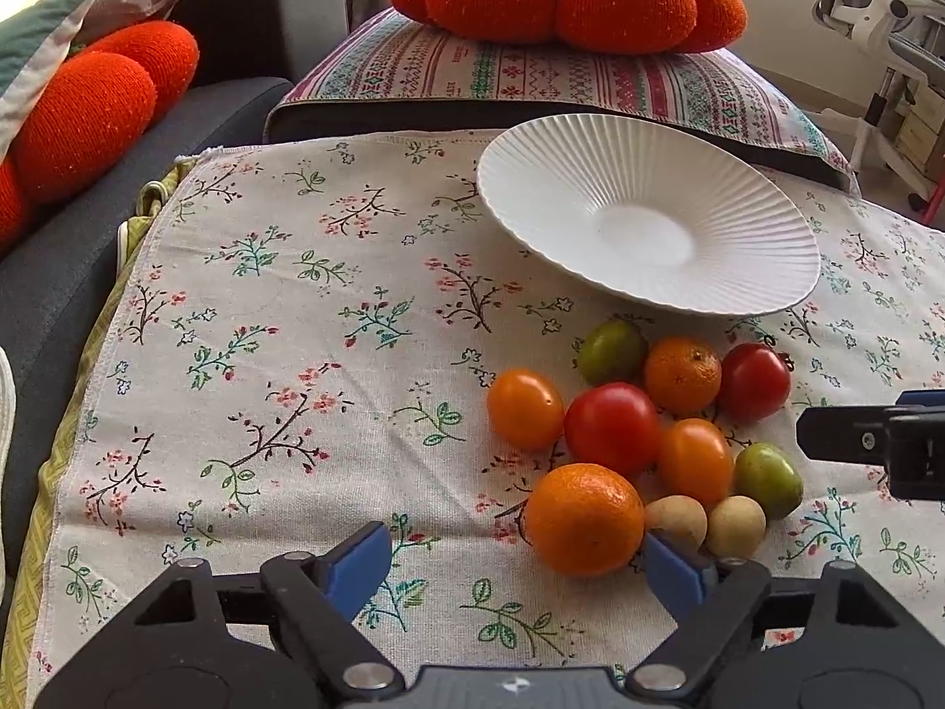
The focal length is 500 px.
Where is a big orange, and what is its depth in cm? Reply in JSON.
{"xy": [583, 517], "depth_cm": 16.4}
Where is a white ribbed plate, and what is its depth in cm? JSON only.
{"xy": [635, 206], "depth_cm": 30.9}
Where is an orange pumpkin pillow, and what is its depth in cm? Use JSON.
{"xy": [598, 8], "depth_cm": 28.4}
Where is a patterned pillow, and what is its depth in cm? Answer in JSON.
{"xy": [399, 74], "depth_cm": 34.0}
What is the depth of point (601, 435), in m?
0.191
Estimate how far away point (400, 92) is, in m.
0.337
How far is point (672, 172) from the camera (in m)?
0.313
